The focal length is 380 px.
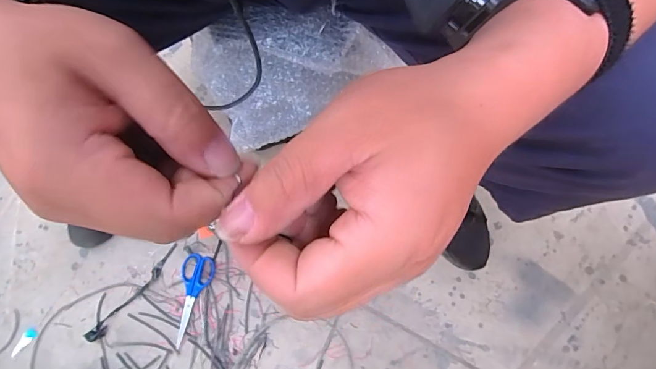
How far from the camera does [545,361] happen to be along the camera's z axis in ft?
2.349

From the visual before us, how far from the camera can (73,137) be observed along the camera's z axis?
0.383 feet

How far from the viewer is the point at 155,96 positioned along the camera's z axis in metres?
0.132

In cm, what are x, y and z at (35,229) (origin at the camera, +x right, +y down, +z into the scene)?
(-54.7, 8.3, 68.4)

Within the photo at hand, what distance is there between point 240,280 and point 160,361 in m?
0.194

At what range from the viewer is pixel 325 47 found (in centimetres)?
50.4

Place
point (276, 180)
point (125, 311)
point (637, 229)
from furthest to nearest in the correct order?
point (637, 229), point (125, 311), point (276, 180)

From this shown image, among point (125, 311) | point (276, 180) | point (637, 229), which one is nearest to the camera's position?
point (276, 180)

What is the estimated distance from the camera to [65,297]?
2.254 feet

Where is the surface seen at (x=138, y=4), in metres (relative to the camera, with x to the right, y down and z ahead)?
(-0.185, -0.174, 0.355)

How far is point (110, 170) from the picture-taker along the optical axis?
0.397 ft

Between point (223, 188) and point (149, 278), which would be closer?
point (223, 188)

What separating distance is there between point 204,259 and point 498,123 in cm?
65.2

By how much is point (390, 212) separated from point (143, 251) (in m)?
0.698

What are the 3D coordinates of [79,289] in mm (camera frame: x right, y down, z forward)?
(-465, 195, 692)

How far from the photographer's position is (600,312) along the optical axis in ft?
2.385

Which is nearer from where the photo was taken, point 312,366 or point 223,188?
point 223,188

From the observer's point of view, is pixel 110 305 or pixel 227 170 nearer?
pixel 227 170

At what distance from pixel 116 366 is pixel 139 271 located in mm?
169

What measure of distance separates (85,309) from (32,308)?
0.331 ft

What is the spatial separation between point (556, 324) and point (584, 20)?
70.7 centimetres

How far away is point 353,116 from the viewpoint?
0.427ft

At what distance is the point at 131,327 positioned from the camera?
680mm
